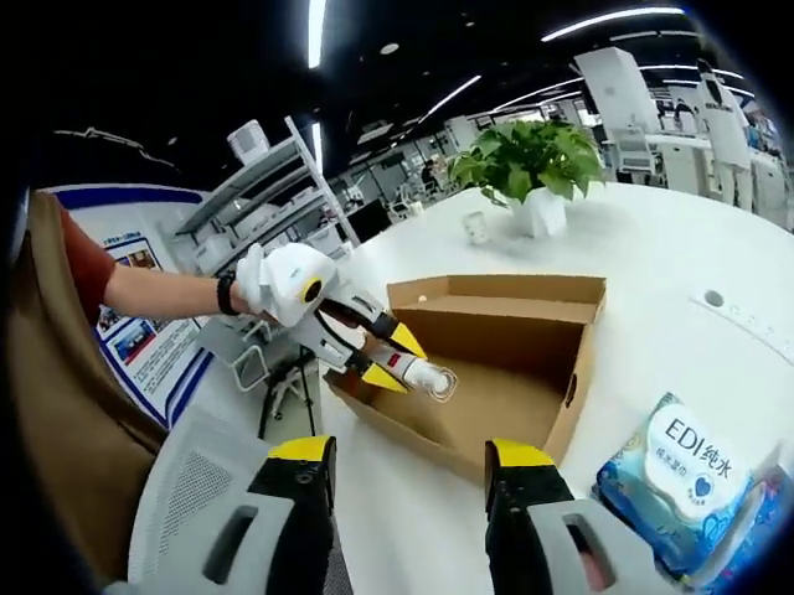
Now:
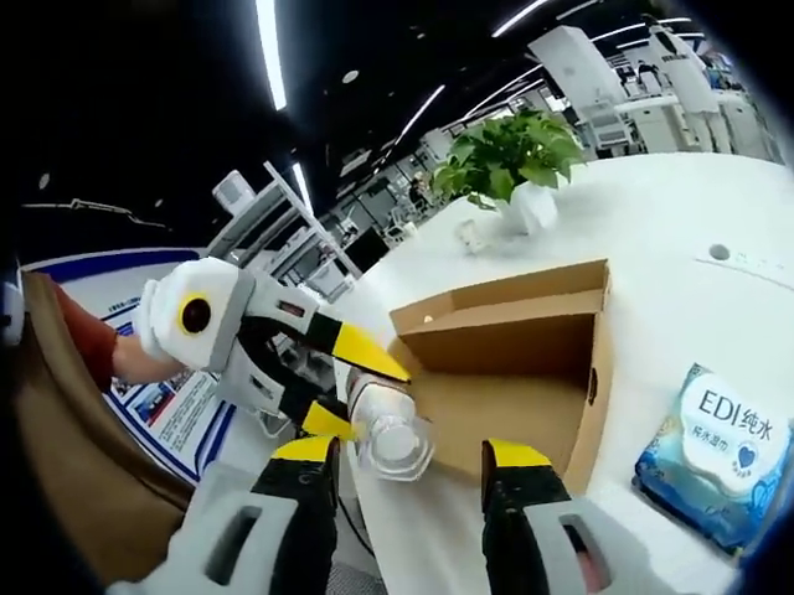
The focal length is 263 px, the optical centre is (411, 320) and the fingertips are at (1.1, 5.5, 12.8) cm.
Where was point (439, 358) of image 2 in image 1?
[427, 337]
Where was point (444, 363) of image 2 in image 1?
[431, 342]
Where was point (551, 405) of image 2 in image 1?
[525, 400]
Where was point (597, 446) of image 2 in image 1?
[566, 448]
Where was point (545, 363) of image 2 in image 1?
[526, 360]
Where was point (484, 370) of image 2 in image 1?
[467, 355]
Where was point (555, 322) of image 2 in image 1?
[544, 325]
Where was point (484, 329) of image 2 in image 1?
[475, 318]
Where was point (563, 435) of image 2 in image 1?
[535, 430]
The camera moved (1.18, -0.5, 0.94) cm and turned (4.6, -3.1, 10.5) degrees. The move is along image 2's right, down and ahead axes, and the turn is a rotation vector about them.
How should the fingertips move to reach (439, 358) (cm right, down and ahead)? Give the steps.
Same point in image 1: (427, 337)
Lens distortion: small
Without the rotation = (427, 337) rotated by (-4.6, 3.1, -10.5) degrees = (446, 354)
Parallax in x = 446 - 439 = 7 px, too small to triangulate
Estimated depth ≈ 37.9 cm
Right of the camera ≈ 4.2 cm
Down from the camera ≈ 5.6 cm
From the fingertips = (right, down, depth) - fingertips = (4.2, 5.6, 37.9) - (1.1, 5.5, 12.8) = (3.1, 0.1, 25.1) cm
Between the fingers? no
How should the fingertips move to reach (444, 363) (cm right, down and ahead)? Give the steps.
Same point in image 1: (431, 342)
Lens distortion: small
Without the rotation = (431, 342) rotated by (-4.6, 3.1, -10.5) degrees = (451, 358)
Parallax in x = 451 - 444 = 7 px, too small to triangulate
Estimated depth ≈ 38.1 cm
Right of the camera ≈ 5.0 cm
Down from the camera ≈ 6.4 cm
From the fingertips = (right, down, depth) - fingertips = (5.0, 6.4, 38.1) - (1.1, 5.5, 12.8) = (3.9, 0.9, 25.3) cm
Between the fingers? no
